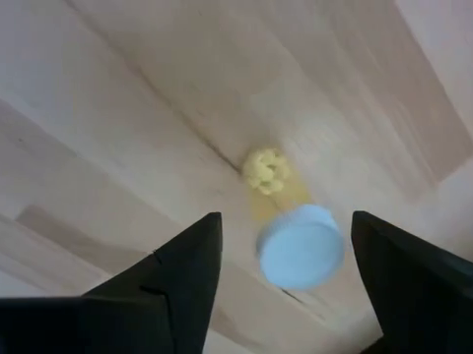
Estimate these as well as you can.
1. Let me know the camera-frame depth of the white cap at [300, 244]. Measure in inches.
3.6 inches.
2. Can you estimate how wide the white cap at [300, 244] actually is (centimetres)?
2.5 centimetres.
